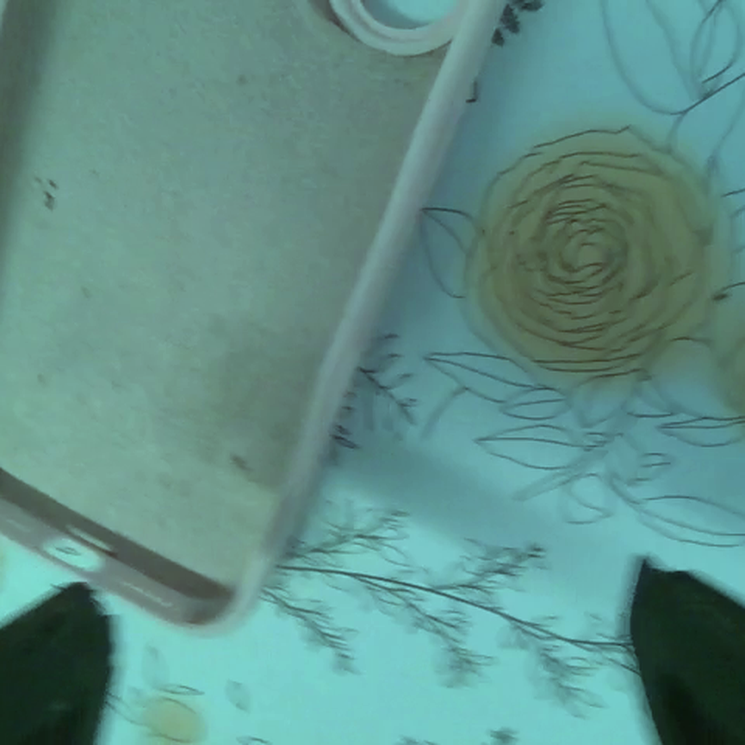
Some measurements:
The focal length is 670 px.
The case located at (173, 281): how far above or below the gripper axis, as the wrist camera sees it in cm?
up by 3.5
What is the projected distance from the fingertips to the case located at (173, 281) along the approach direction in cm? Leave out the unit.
4.5
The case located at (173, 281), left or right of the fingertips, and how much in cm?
left by 3.9
